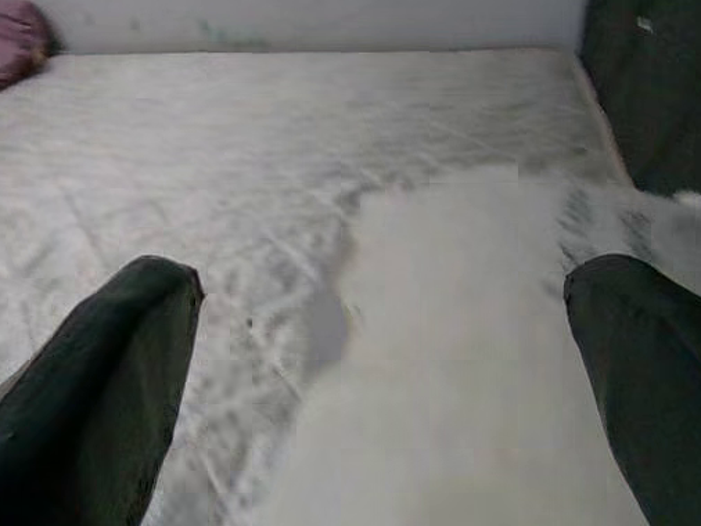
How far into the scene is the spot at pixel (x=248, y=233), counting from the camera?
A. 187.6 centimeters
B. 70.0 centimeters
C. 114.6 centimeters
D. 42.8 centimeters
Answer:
B
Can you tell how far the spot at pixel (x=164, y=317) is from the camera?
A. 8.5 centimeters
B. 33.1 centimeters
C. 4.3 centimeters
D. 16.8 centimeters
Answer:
A
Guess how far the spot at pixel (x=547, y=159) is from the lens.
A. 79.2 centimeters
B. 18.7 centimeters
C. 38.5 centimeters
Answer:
A
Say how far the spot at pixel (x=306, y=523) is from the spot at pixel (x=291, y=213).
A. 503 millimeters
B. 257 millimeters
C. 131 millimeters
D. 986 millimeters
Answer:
A
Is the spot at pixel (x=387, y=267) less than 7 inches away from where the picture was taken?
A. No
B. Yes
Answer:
A
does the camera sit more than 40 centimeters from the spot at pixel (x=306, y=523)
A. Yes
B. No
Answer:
B
